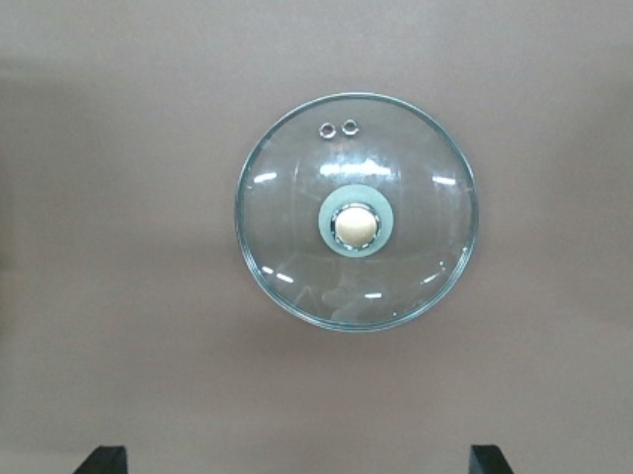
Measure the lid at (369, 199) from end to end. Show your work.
Real size: about 23.6 cm
Edges: (271, 297), (441, 128)
Size in the image = sqrt((441 - 271)^2 + (297 - 128)^2) = 240 px
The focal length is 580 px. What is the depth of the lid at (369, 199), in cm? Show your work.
Depth = focal length * real size / size in the image = 580 * 23.6 / 240 = 57.0 cm
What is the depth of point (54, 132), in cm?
56.3
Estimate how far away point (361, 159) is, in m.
0.557
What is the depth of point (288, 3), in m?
0.533
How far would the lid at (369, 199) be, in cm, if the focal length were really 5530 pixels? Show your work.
Depth = focal length * real size / size in the image = 5530 * 23.6 / 240 = 543.8 cm
